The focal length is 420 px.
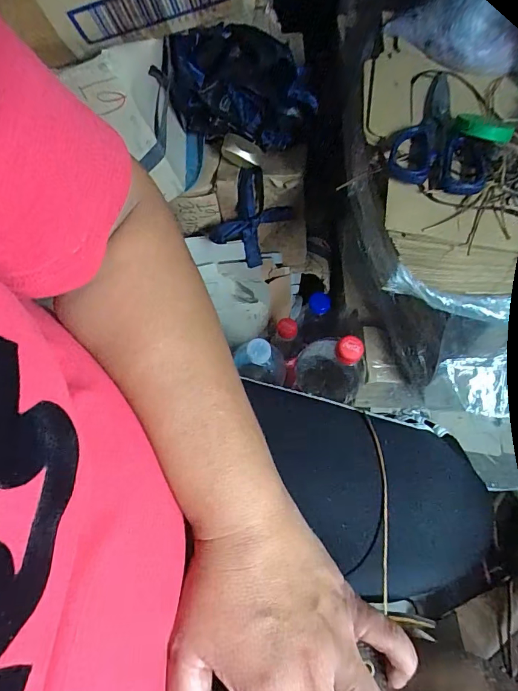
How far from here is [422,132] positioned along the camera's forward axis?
389mm

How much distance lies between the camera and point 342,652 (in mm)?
210

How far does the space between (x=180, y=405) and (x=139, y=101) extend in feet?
1.084

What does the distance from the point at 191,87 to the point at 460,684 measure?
0.587 metres

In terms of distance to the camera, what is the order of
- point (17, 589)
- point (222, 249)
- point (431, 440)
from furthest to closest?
point (222, 249), point (431, 440), point (17, 589)

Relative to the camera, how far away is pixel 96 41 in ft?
1.271

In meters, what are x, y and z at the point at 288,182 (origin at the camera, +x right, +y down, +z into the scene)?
(0.035, -0.192, 0.495)

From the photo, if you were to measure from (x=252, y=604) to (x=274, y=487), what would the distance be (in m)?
0.058

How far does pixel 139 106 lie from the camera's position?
408 mm

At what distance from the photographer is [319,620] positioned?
21.4cm

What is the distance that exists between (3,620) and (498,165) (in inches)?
17.53

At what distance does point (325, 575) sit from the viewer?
0.232 m

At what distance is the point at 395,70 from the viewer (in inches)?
17.32

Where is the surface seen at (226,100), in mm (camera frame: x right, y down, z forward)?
(-38, -286, 490)

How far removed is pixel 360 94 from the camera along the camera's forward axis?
17.56 inches

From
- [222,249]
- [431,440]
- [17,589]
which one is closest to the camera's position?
[17,589]

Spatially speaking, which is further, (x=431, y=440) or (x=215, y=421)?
(x=431, y=440)

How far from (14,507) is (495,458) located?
31.19 inches

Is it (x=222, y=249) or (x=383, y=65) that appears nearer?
(x=383, y=65)

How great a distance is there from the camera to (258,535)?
0.729 ft

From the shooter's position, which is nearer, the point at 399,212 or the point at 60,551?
the point at 60,551

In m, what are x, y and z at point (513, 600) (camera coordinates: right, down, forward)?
(0.332, 0.332, 0.548)

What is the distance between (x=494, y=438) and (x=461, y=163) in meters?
0.538
